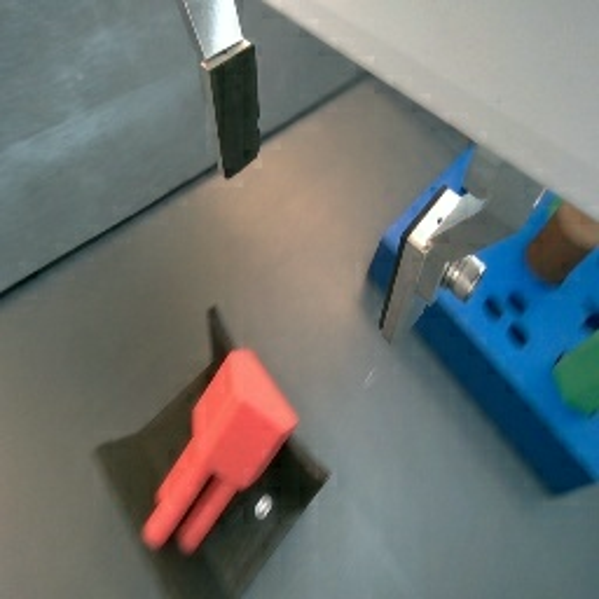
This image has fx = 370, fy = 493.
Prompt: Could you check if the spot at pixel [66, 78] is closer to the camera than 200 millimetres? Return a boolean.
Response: False

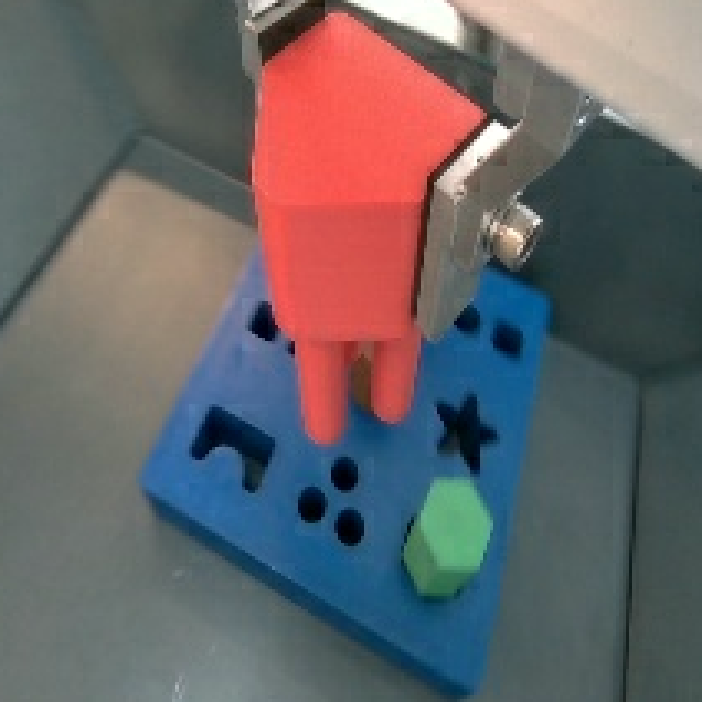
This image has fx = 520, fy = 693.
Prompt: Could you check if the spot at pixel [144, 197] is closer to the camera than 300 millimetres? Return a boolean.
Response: False

